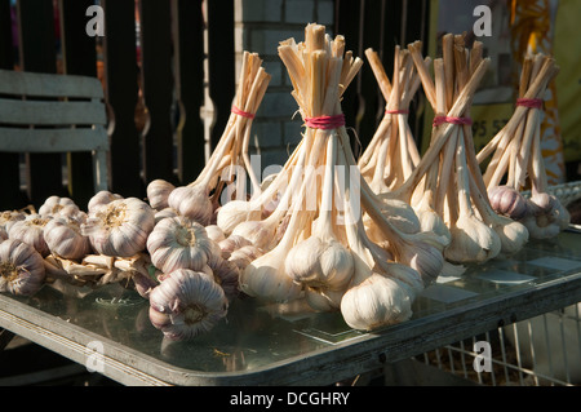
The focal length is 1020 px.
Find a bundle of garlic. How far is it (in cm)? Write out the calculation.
Location: (329, 209)
Edge pixels: (306, 26), (353, 326)
Apparent span = √((353 − 306)² + (326 − 26)²) = 304 px
Actual span ≈ 26.0 cm
Distance from the camera = focal length × actual span ÷ apparent span = 1020 × 26.0 ÷ 304 = 87.2 cm
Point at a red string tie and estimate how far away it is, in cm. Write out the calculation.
Location: (326, 122)
Edge pixels: (305, 123), (344, 120)
Apparent span = √((344 − 305)² + (123 − 120)²) = 39 px
Actual span ≈ 3.4 cm
Distance from the camera = focal length × actual span ÷ apparent span = 1020 × 3.4 ÷ 39 = 88.9 cm
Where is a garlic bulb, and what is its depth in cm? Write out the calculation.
Location: (186, 305)
Edge pixels: (150, 315), (224, 293)
Apparent span = √((224 − 150)² + (315 − 293)²) = 77 px
Actual span ≈ 6.1 cm
Distance from the camera = focal length × actual span ÷ apparent span = 1020 × 6.1 ÷ 77 = 80.8 cm
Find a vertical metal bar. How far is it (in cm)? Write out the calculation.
Location: (532, 351)
Edge pixels: (528, 320), (537, 385)
Apparent span = √((537 − 528)² + (385 − 320)²) = 66 px
Actual span ≈ 8.7 cm
Distance from the camera = focal length × actual span ÷ apparent span = 1020 × 8.7 ÷ 66 = 134.5 cm
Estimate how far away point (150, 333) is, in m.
0.84
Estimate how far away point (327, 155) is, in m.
0.89
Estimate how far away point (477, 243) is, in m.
0.99
